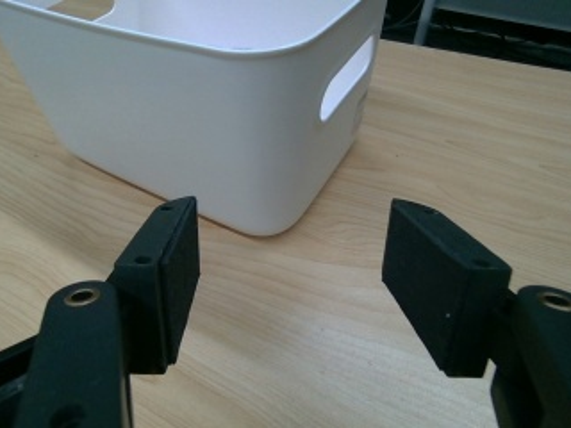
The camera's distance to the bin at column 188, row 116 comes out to eight inches.
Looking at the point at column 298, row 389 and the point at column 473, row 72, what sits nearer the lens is the point at column 298, row 389.
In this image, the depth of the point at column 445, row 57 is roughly eighteen inches.
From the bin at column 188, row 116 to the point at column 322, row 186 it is five inches.
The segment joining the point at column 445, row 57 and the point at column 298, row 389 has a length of sixteen inches.
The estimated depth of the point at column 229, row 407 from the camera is eight inches.
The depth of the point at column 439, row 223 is four inches.
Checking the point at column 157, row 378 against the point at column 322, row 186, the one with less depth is the point at column 157, row 378.
